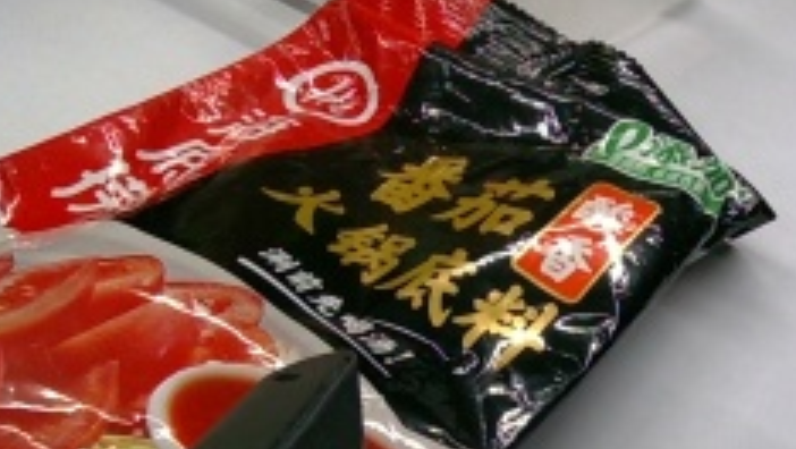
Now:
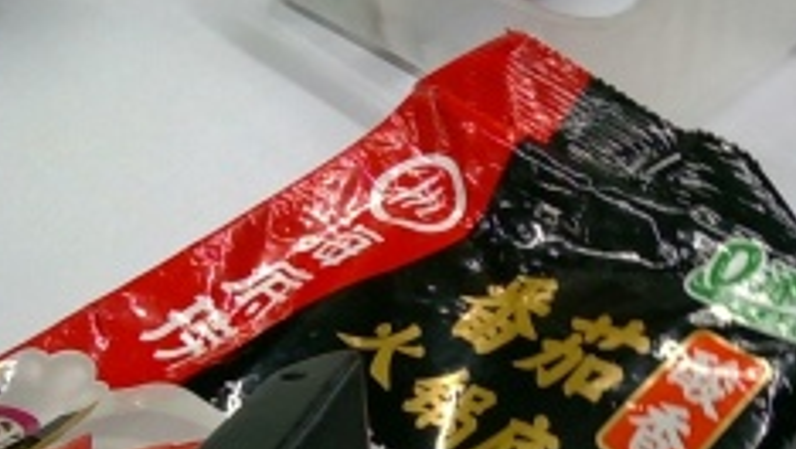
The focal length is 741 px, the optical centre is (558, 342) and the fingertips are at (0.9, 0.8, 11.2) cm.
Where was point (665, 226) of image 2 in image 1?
[566, 112]
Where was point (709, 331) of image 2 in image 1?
[606, 183]
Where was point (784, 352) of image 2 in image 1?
[670, 196]
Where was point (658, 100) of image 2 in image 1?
[553, 21]
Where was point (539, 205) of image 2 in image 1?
[449, 95]
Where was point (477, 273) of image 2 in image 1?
[393, 154]
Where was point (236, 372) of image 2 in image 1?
[155, 215]
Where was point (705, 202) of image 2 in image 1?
[600, 96]
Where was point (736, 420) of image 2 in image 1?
[633, 242]
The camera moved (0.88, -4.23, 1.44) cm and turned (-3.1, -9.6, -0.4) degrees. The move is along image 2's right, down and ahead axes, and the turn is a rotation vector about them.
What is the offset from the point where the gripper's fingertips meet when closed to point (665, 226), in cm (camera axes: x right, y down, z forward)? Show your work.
In image 1: (566, 112)
Lens distortion: small
Without the rotation = (566, 112) rotated by (3.1, 9.6, 0.4) degrees = (695, 63)
Parallax in y = 63 − 226 = -163 px
Pixels from centre = 63 − 342 = -279 px
Depth = (focal length × move down − pixels from centre × move ahead) ÷ parallax = (741 × (-4.23) − (-279) × 1.44) ÷ (-163) = (-3134.43 − (-401.76)) ÷ (-163) = -2732.67 ÷ (-163) = 16.8 cm
Right of the camera = (x − centre x) × depth ÷ focal length = (665 − 558) × 16.8 ÷ 741 = 2.4 cm
Down from the camera = (y − centre y) × depth ÷ focal length = (226 − 342) × 16.8 ÷ 741 = -2.6 cm
From the fingertips = (right, down, depth) − fingertips = (2.4, -2.6, 16.8) − (0.9, 0.8, 11.2) = (1.5, -3.4, 5.6) cm
Between the fingers? no
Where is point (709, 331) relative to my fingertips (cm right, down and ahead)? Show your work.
In image 1: (606, 183)
Lens distortion: small
Without the rotation = (606, 183) rotated by (3.1, 9.6, 0.4) degrees = (736, 137)
Parallax in y = 137 − 331 = -194 px
Pixels from centre = 137 − 342 = -205 px
Depth = (focal length × move down − pixels from centre × move ahead) ÷ parallax = (741 × (-4.23) − (-205) × 1.44) ÷ (-194) = (-3134.43 − (-295.2)) ÷ (-194) = -2839.23 ÷ (-194) = 14.6 cm
Right of the camera = (x − centre x) × depth ÷ focal length = (709 − 558) × 14.6 ÷ 741 = 3.0 cm
Down from the camera = (y − centre y) × depth ÷ focal length = (331 − 342) × 14.6 ÷ 741 = -0.2 cm
From the fingertips = (right, down, depth) − fingertips = (3.0, -0.2, 14.6) − (0.9, 0.8, 11.2) = (2.1, -1.0, 3.4) cm
Between the fingers? no
